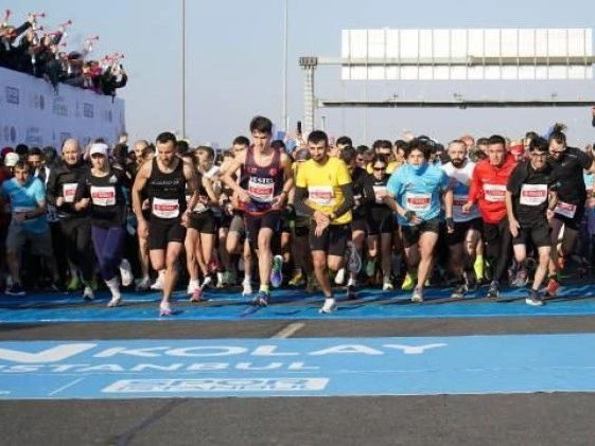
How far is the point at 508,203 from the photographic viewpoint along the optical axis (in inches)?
501

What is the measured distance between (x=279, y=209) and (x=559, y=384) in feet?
18.4

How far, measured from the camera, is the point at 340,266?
12.7 metres

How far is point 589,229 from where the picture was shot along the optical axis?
53.4 ft

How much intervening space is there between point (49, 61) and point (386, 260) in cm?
777

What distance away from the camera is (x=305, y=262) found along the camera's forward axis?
1490 cm

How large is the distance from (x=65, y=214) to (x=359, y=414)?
8.68m

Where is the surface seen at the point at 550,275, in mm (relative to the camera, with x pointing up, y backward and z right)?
(-619, -13203, 2957)

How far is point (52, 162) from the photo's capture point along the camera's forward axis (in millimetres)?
15635

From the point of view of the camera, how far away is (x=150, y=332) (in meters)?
10.8

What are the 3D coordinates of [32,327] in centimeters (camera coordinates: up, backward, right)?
(-104, -1133, -263)

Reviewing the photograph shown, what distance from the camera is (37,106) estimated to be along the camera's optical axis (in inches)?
745

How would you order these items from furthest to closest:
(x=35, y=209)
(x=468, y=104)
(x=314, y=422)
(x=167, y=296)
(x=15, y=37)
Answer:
(x=468, y=104) > (x=15, y=37) > (x=35, y=209) > (x=167, y=296) > (x=314, y=422)

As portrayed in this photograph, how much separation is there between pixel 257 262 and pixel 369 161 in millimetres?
2052

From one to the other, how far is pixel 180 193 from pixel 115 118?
1206 centimetres

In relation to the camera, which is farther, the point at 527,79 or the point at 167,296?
the point at 527,79

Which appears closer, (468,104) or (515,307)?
(515,307)

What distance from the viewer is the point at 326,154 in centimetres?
1235

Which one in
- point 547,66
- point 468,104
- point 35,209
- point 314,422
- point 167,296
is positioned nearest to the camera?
point 314,422

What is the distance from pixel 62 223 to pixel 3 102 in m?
3.67

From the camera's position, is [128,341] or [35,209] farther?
[35,209]

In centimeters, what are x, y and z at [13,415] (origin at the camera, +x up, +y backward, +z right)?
(-113, -668, -166)

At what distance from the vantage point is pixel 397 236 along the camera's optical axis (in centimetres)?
1513
